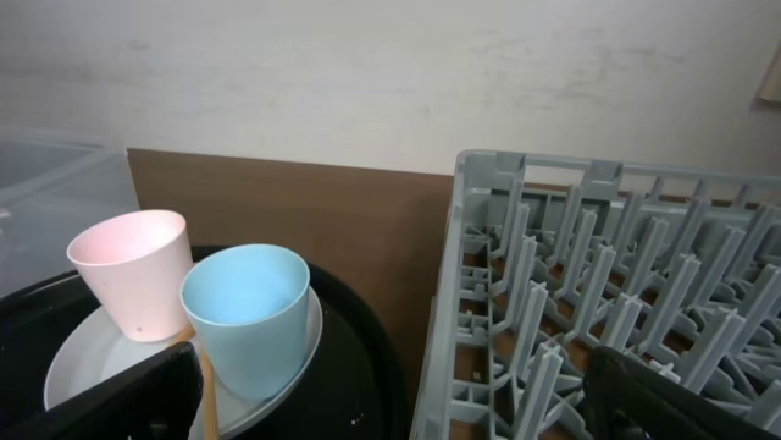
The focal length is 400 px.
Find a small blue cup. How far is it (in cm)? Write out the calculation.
Location: (245, 287)
Edges: (227, 250), (291, 379)
Apparent span = √((291 − 227)² + (379 − 250)²) = 144 px
Real span ≈ 9.5 cm
Depth = focal length × real span / apparent span = 400 × 9.5 / 144 = 26.4 cm
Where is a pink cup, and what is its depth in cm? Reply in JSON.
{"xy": [123, 263], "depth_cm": 25.8}
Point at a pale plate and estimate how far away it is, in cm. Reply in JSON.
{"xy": [99, 353], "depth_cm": 29.4}
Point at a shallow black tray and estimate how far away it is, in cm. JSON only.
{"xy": [345, 403], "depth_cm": 26.8}
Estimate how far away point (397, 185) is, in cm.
59.0
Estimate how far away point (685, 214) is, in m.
0.403
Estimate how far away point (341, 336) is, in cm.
31.7
